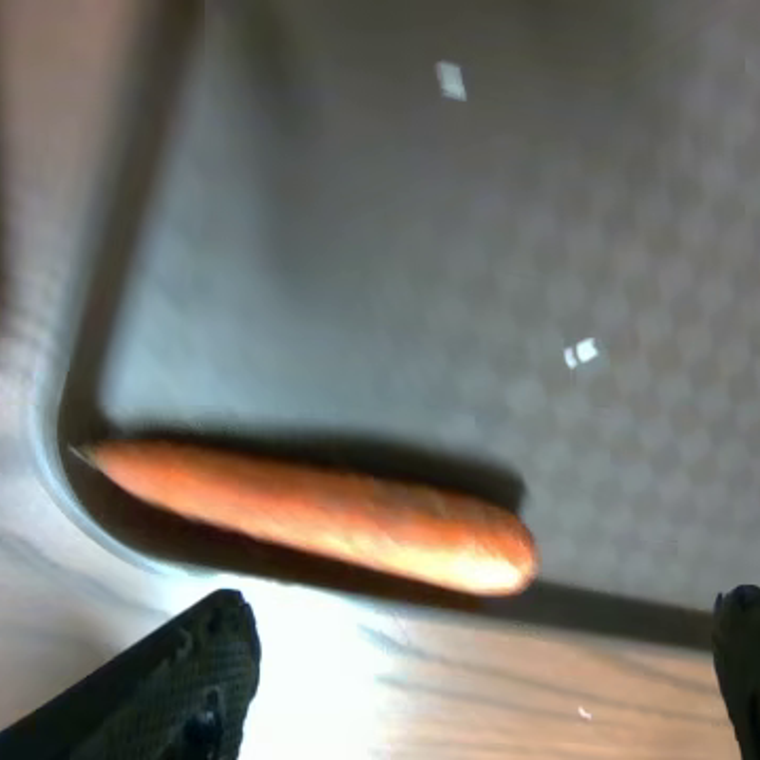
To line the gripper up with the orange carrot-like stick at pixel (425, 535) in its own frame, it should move 1.6 cm to the left and 5.9 cm down.
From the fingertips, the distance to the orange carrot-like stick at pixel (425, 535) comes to 11.1 cm.
